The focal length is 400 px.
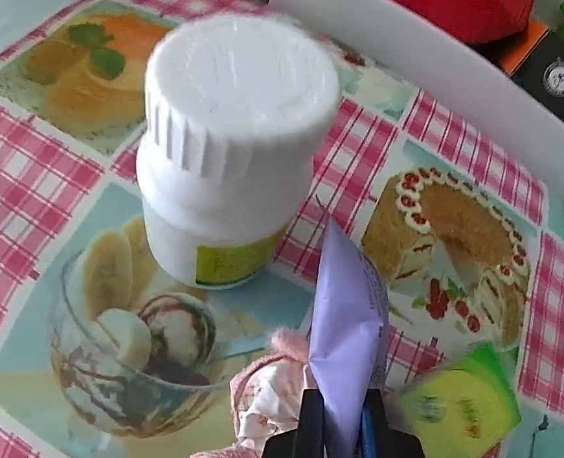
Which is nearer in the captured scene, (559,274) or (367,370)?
(367,370)

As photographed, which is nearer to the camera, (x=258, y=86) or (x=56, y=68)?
(x=258, y=86)

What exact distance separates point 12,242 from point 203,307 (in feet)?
0.32

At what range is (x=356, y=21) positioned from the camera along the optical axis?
29.9cm

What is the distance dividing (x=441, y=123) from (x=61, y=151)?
23.6 cm

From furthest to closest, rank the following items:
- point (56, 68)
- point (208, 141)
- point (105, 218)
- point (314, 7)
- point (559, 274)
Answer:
point (314, 7) → point (559, 274) → point (56, 68) → point (105, 218) → point (208, 141)

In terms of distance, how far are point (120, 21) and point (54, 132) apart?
104 millimetres

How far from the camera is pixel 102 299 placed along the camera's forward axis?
0.15 metres

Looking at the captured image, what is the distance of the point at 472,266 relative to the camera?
20.9cm

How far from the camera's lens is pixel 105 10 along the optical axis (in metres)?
0.23

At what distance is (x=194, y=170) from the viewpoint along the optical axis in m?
0.09

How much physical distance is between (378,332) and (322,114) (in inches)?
2.58

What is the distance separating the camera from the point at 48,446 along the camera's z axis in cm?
12.0

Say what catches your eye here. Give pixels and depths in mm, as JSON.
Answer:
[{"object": "lilac tissue pack", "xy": [346, 334], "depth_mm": 115}]

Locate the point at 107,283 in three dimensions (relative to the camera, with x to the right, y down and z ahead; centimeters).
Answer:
(-7.6, 2.0, 15.9)

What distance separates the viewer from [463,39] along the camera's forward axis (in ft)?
0.91

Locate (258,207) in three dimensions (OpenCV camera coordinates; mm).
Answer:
(-7, -6, 110)

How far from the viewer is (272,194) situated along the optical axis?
10.9 centimetres
